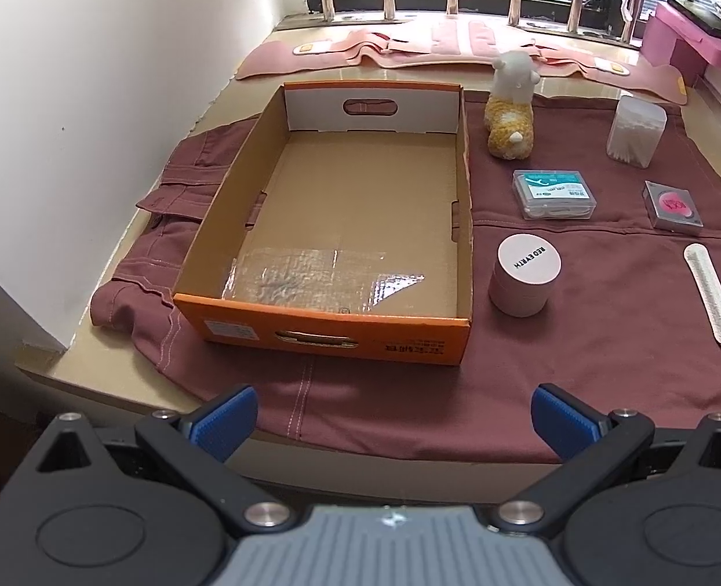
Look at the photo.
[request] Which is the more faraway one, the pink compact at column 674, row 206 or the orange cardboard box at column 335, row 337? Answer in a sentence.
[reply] The pink compact is more distant.
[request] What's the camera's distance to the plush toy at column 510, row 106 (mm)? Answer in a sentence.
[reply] Its depth is about 461 millimetres.
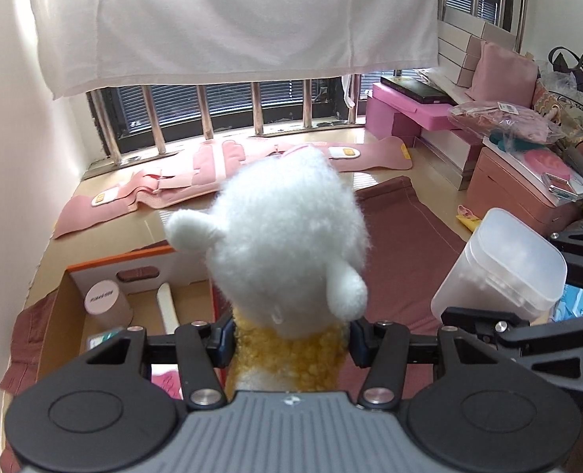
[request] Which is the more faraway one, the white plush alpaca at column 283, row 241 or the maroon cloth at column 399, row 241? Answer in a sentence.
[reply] The maroon cloth is more distant.
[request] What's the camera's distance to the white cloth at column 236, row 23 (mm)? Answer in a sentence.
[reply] Its depth is about 488 millimetres.
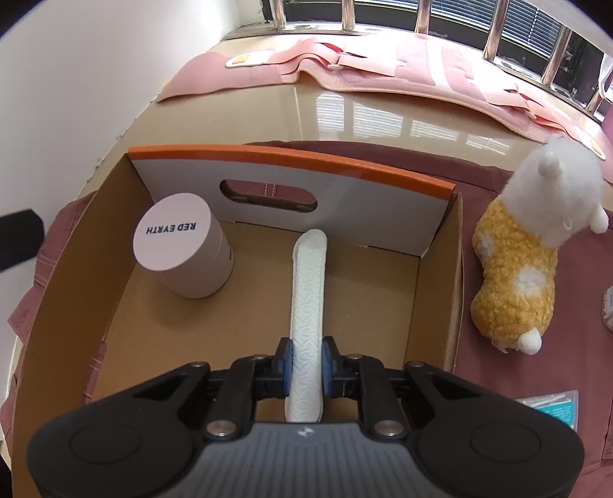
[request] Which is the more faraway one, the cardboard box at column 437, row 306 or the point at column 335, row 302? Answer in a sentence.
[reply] The point at column 335, row 302 is more distant.
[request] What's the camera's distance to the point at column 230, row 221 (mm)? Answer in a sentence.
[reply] Its depth is about 212 millimetres.
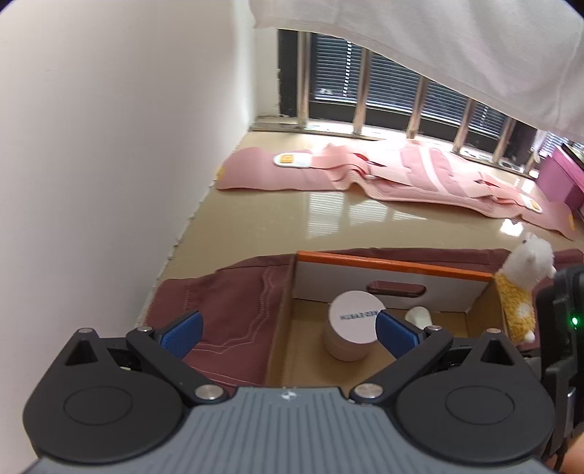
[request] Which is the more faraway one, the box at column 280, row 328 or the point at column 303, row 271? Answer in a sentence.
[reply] The point at column 303, row 271 is more distant.
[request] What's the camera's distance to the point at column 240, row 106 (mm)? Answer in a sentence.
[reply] Its depth is about 541 millimetres.
